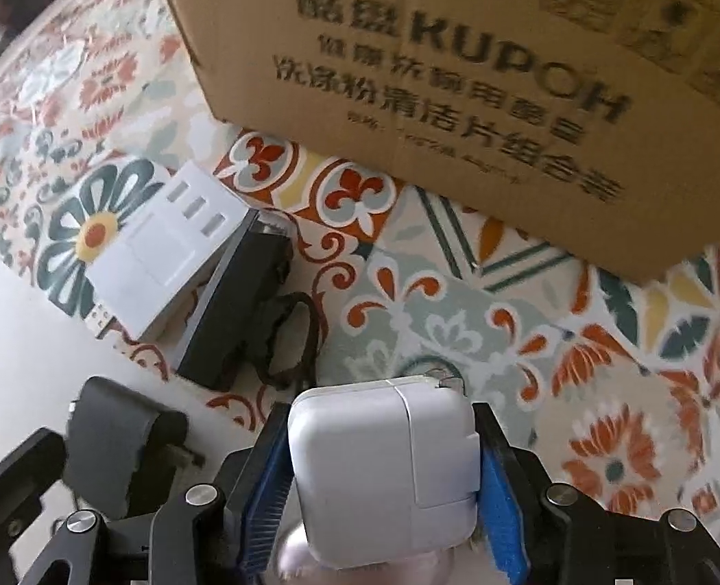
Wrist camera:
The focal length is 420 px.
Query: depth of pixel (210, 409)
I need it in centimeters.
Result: 16.3 centimeters
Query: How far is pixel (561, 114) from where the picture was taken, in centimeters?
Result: 10.8 centimeters
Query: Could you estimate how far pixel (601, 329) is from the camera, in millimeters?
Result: 166 millimeters
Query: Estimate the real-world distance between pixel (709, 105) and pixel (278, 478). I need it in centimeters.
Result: 14.3 centimeters
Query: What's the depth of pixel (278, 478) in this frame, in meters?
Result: 0.088 meters
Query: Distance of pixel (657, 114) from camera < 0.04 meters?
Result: no
